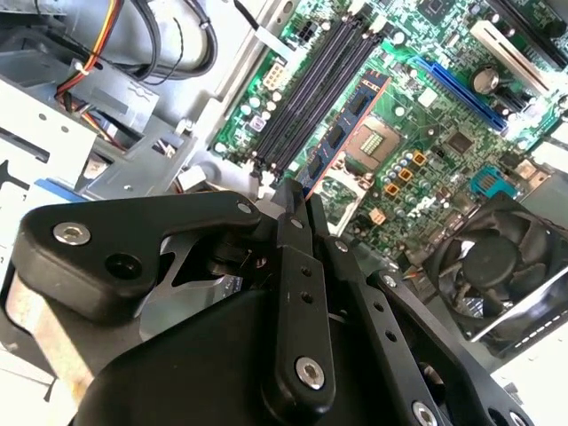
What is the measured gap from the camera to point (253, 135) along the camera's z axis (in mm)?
313

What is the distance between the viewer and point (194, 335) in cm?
6.7

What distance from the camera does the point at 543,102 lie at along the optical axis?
30.3 centimetres

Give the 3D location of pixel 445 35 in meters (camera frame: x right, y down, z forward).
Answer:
(0.130, -0.140, 0.277)

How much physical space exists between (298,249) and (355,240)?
0.278 meters

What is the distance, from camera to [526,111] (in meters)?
0.306

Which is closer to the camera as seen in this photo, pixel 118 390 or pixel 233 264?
pixel 118 390

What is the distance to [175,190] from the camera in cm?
30.5

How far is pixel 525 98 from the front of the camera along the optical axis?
29.5cm

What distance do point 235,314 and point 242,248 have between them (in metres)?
0.035

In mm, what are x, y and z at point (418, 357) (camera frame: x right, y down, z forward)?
(39, 41, 99)

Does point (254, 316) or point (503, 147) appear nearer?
point (254, 316)

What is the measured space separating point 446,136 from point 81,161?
290 mm

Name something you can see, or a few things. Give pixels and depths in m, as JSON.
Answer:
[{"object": "ram", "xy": [342, 133], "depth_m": 0.151}]

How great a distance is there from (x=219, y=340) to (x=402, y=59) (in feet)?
0.935

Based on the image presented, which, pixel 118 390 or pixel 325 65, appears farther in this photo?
pixel 325 65

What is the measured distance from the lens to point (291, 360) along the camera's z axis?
0.062 metres

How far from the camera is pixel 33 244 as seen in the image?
0.063m
